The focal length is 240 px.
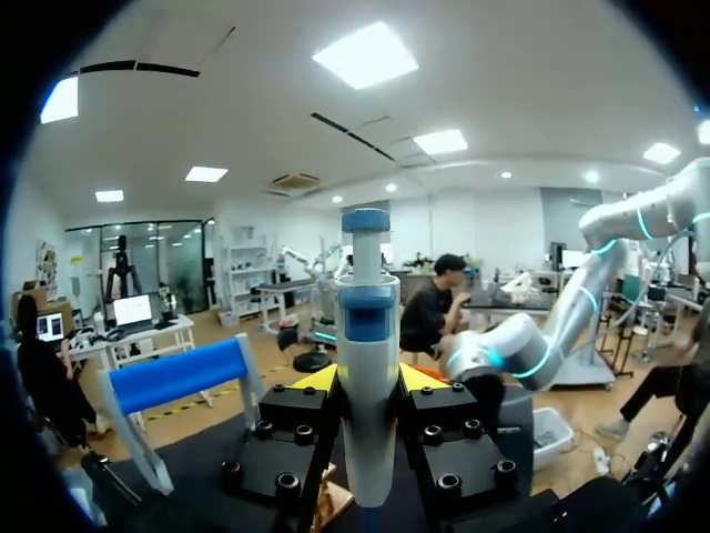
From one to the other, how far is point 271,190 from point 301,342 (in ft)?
10.16

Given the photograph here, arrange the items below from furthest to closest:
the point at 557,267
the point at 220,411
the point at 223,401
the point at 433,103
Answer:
the point at 557,267 > the point at 433,103 > the point at 223,401 > the point at 220,411

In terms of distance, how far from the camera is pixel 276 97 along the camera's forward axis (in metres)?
1.57

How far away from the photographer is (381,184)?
14.677 ft

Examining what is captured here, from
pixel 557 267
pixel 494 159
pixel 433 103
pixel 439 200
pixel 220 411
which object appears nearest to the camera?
pixel 220 411

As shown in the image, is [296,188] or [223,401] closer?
[223,401]

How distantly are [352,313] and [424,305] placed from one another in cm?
164.5

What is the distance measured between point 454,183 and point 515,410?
472.6 centimetres

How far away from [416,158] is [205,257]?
5245 millimetres

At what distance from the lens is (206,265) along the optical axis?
16.139ft

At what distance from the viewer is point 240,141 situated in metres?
2.23

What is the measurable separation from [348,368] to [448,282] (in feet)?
5.77

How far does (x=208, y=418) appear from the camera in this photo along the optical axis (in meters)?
1.29

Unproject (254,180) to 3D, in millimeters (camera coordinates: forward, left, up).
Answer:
(3608, 1991, 1736)

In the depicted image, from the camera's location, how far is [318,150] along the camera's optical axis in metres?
2.87

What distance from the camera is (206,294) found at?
4.95 metres

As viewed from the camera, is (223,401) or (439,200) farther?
(439,200)

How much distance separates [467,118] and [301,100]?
1.78 m

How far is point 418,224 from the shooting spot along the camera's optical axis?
211.47 inches

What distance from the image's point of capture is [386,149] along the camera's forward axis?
117.00 inches

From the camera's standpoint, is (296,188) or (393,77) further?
(296,188)

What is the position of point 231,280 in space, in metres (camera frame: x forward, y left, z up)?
(3.951, 2.559, -0.047)

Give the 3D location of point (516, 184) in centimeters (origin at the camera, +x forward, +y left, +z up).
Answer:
(395.6, -315.5, 195.8)
